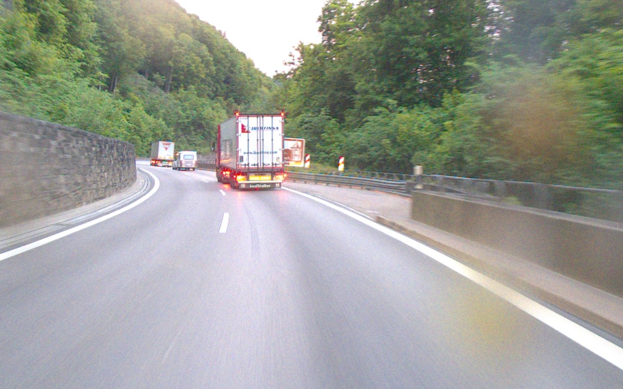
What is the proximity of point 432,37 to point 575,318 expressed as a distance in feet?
214

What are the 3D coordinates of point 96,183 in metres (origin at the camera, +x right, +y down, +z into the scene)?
(-8.16, -0.40, 27.35)

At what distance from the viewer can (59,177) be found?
21.4 meters

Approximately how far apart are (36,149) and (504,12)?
178ft

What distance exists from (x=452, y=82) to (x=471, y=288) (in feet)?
200

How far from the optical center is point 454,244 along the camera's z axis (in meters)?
12.6

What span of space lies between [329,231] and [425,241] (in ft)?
9.09

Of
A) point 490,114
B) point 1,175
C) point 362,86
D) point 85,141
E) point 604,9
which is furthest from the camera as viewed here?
point 362,86

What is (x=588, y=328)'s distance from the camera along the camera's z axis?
679 centimetres

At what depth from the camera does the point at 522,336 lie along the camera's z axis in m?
6.43

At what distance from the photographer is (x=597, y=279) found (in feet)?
28.2

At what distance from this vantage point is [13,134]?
56.6 ft

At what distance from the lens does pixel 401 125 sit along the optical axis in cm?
5464

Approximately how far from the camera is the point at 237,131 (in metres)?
36.7

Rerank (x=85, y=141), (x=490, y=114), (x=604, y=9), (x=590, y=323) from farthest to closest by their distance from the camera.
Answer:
(x=604, y=9), (x=490, y=114), (x=85, y=141), (x=590, y=323)

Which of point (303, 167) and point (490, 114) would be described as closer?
point (490, 114)

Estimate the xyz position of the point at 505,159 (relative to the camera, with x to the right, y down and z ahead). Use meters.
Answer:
(8.20, -1.40, 30.61)

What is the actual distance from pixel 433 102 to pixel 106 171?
44.6 meters

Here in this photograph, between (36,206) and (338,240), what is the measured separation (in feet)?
29.3

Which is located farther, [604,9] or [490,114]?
[604,9]

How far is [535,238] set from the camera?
34.8 feet

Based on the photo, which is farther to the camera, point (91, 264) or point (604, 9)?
point (604, 9)

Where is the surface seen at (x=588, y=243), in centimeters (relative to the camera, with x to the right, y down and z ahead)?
(337, 57, 888)
